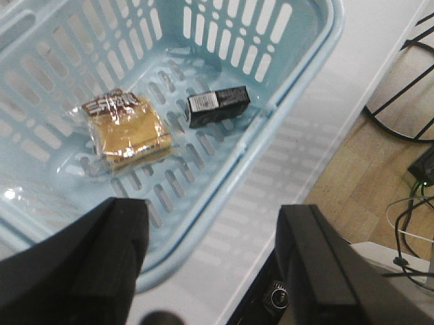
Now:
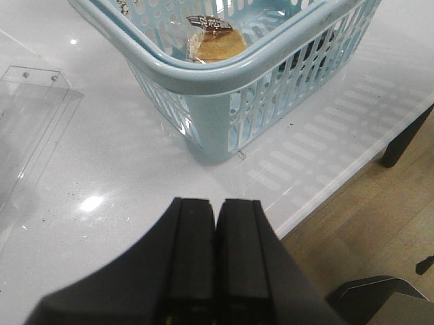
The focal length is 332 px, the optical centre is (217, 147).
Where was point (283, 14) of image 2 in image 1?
[189, 52]
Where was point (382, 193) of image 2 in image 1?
hidden
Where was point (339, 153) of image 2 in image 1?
[269, 210]
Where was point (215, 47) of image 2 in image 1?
[125, 129]
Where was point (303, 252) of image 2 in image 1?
hidden
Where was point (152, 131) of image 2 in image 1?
hidden
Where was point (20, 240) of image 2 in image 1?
out of view
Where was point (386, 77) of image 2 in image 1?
[299, 114]
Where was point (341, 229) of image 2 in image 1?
hidden
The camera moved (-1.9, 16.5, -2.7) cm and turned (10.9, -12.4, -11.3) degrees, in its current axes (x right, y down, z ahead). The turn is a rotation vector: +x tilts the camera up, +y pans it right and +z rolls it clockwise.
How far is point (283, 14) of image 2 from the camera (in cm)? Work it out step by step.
Same point in image 1: (189, 52)
Lens distortion: small
With the camera's turn undone = (189, 52) rotated by (-10.9, 12.4, 11.3) degrees = (273, 120)
Shift in y = 120 - 14 = 106 px
Pixels from centre = 120 - 147 = -27 px
Depth = (focal length * move down - pixels from centre * move ahead) / shift = (332 * 16.5 - (-27) * (-2.7)) / 106 = (5478 - 72.9) / 106 = 5405.1 / 106 = 51.0 cm
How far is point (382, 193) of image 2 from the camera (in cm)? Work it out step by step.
Same point in image 1: hidden, so can't triangulate
Depth by eye: about 123.3 cm
